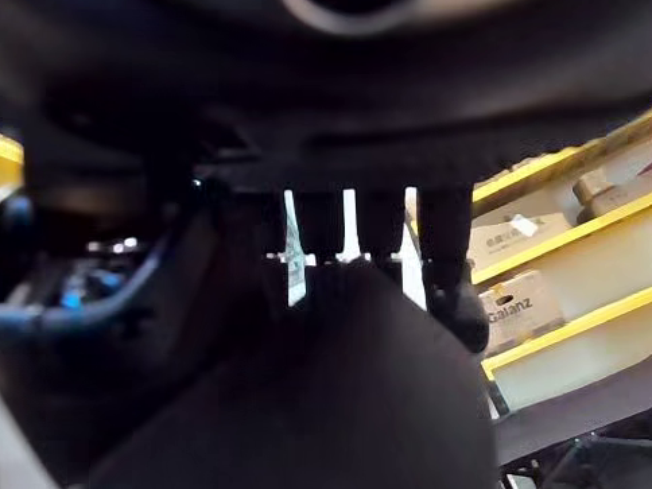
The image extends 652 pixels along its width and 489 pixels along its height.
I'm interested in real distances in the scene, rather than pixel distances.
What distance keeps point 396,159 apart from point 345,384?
36 millimetres

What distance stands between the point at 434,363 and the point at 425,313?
0.02 metres

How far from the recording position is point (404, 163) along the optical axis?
0.06 meters

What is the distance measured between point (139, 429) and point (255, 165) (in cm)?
4.3

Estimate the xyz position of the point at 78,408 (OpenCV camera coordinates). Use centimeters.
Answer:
(-4.0, 2.7, 6.4)

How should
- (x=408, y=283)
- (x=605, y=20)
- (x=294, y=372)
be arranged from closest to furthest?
1. (x=605, y=20)
2. (x=294, y=372)
3. (x=408, y=283)

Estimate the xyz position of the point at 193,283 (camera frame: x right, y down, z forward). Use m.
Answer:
(-0.022, 0.007, 0.066)

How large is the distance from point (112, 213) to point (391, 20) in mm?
47

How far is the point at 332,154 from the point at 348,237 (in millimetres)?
63

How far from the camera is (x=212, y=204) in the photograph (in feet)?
0.22

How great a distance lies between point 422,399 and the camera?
0.207ft

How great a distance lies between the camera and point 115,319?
0.06 m

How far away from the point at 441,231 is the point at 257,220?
59 mm

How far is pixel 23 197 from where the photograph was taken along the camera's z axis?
0.06 meters

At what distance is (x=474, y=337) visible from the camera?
11.8 centimetres

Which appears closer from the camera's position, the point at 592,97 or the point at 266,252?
the point at 592,97

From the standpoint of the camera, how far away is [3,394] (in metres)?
0.06

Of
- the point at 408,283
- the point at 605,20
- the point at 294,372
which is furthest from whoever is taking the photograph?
the point at 408,283

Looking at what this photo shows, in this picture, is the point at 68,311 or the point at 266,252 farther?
the point at 266,252

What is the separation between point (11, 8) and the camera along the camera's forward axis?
43mm

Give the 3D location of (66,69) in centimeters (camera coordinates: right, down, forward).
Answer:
(-3.0, -2.0, 4.7)

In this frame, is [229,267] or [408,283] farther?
[408,283]

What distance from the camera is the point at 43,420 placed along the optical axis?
0.211 ft
